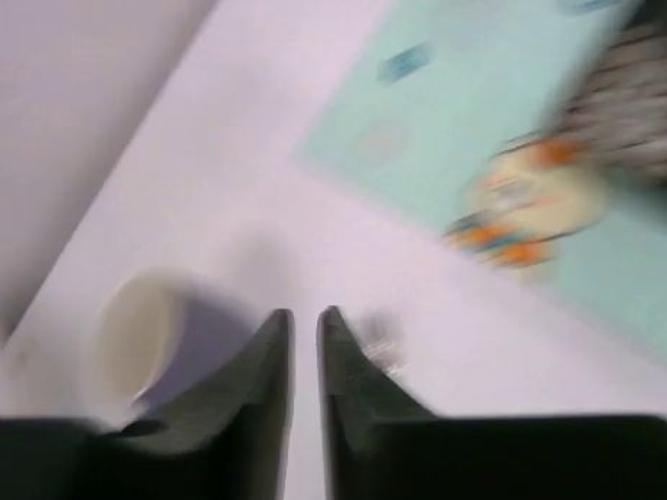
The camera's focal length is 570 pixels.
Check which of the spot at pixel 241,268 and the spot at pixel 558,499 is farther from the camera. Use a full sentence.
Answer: Ranking the spot at pixel 241,268 and the spot at pixel 558,499 by depth, the farther comes out as the spot at pixel 241,268.
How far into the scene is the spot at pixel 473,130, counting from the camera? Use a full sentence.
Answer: From the viewpoint of this photo, the spot at pixel 473,130 is 14.5 in away.
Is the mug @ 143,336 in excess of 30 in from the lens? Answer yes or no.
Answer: no
